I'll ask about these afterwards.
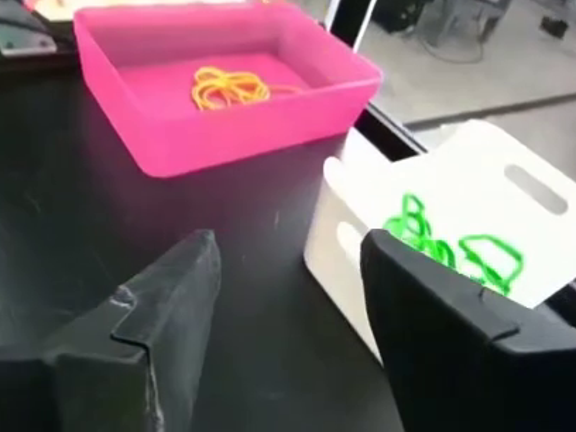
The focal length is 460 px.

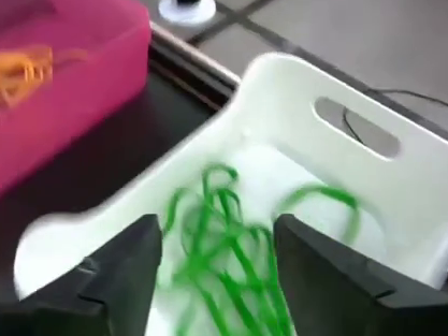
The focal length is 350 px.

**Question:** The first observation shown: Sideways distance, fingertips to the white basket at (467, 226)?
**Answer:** 173 mm right.

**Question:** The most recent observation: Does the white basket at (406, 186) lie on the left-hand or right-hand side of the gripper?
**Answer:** Right.

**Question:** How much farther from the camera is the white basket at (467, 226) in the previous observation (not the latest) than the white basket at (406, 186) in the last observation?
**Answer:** 191 mm.

